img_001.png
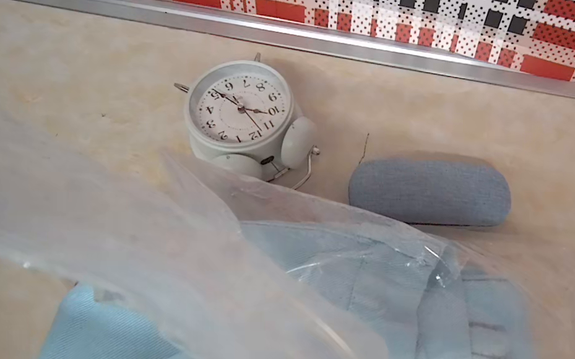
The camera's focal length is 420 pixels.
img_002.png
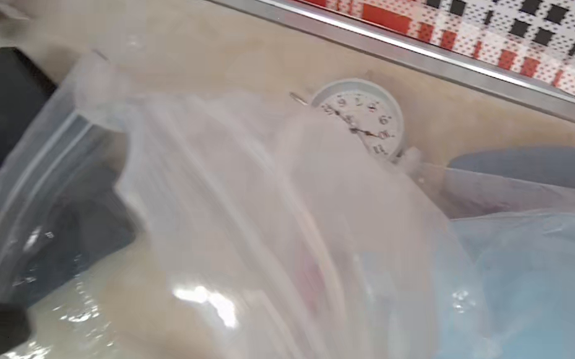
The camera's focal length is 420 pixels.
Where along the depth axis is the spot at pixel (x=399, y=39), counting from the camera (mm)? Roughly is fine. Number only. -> 539
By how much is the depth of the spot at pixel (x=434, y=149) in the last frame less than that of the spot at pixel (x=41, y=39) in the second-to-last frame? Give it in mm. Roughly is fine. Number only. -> 135
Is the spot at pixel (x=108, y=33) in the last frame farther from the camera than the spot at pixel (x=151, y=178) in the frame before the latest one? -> yes
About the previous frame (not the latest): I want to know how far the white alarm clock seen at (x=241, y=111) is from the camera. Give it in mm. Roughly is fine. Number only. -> 447
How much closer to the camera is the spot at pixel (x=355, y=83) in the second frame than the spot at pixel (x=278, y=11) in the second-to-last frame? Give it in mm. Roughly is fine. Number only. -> 137
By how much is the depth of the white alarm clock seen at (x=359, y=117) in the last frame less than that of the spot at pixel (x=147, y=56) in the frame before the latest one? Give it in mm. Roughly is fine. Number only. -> 137
